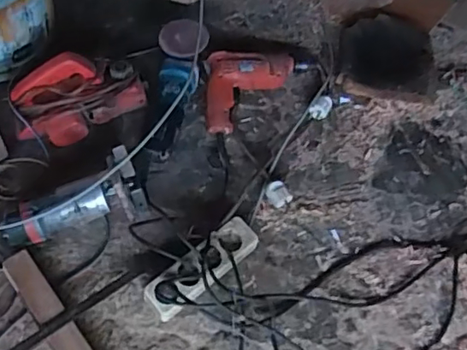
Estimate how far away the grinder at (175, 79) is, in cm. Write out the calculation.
Opposite edges: (193, 20), (158, 157)
Physical size ≈ 26.5 cm
Size in the image = sqrt((193 - 158)^2 + (157 - 20)^2) = 141 px
Focal length ≈ 550 px
Depth = focal length * physical size / size in the image = 550 * 26.5 / 141 = 103.4 cm
